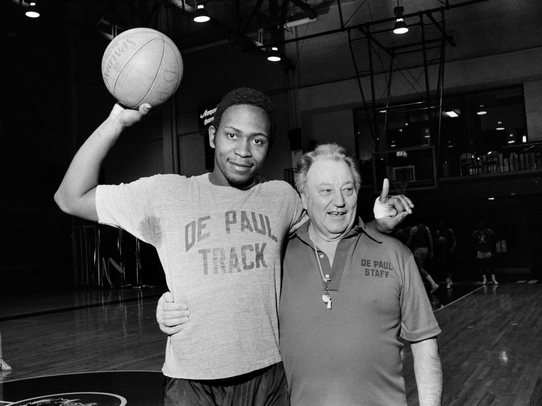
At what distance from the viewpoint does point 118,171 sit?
57.3 ft

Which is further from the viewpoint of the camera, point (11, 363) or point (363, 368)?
point (11, 363)

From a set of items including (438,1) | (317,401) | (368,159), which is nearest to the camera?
(317,401)

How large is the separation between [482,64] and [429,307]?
44.4 feet

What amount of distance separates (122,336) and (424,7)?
11.0 metres

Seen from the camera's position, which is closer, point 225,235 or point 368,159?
point 225,235

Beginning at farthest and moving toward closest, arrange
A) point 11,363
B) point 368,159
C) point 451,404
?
point 368,159 > point 11,363 > point 451,404

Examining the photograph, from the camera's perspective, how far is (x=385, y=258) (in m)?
1.53

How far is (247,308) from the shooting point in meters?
1.49

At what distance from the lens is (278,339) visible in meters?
1.56

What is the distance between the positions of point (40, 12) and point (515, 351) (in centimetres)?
1144

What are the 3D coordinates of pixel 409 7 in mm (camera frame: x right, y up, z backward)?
(3562, 5042, -13537)

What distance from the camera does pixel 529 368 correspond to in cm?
463

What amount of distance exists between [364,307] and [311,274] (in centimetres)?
18

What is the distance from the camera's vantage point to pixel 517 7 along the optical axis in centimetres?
1309

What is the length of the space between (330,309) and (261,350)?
23 centimetres

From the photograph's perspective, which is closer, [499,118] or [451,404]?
[451,404]

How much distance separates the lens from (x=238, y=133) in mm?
1578

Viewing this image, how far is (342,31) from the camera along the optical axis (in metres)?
12.4

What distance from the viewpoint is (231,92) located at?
1.70m

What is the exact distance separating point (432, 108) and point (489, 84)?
156cm

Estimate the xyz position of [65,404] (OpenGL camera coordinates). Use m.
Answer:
(-1.47, -1.45, -3.78)

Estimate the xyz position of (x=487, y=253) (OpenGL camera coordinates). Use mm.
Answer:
(5052, -1170, -12232)
